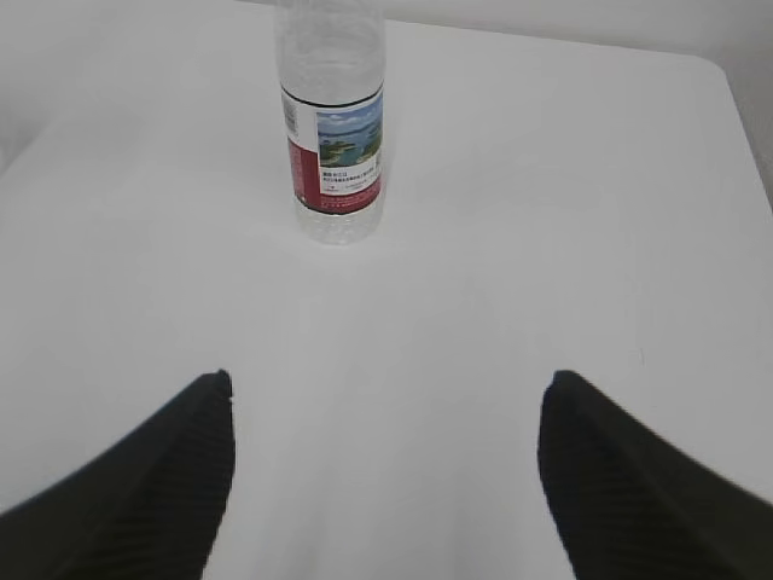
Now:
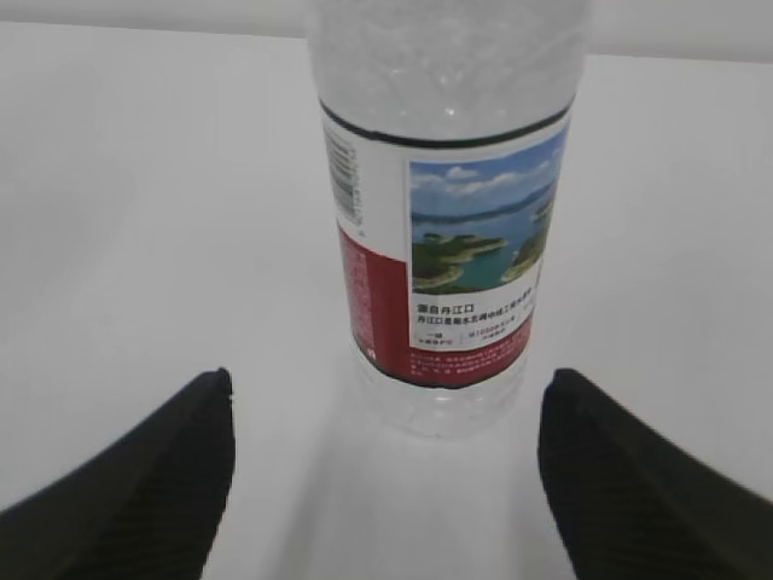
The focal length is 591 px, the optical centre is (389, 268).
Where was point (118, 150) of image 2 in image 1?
[136, 81]
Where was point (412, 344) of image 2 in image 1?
[321, 192]
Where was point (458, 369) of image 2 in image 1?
[342, 204]
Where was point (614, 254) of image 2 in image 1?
[440, 157]
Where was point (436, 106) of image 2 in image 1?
[325, 92]
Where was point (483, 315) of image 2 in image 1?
[351, 178]
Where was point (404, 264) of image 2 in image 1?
[316, 153]
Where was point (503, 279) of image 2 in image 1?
[357, 161]
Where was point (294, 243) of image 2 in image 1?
[258, 146]
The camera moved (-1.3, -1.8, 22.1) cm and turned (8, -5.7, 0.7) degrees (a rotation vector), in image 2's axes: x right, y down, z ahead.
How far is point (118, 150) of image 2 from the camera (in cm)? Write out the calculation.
Match in image 1: (136, 81)
Lens distortion: small
Corrected for the turn = (136, 81) rotated by (-8, 5.7, -0.7) degrees = (208, 176)
Disparity in x = 208 - 118 = 90 px
Pixels from centre = 208 - 389 = -181 px
Depth = (focal length * move right - pixels from centre * move ahead) / disparity = (591 * (-1.3) - (-181) * 22.1) / 90 = (-768.3 - (-4000.1)) / 90 = 3231.8 / 90 = 35.9 cm
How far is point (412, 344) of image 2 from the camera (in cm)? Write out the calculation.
Match in image 1: (321, 192)
Lens distortion: small
Corrected for the turn = (321, 192) rotated by (-8, 5.7, -0.7) degrees = (380, 276)
Disparity in y = 276 - 344 = -68 px
Pixels from centre = 276 - 268 = 8 px
Depth = (focal length * move down - pixels from centre * move ahead) / disparity = (591 * (-1.8) - 8 * 22.1) / (-68) = (-1063.8 - 176.8) / (-68) = -1240.6 / (-68) = 18.2 cm
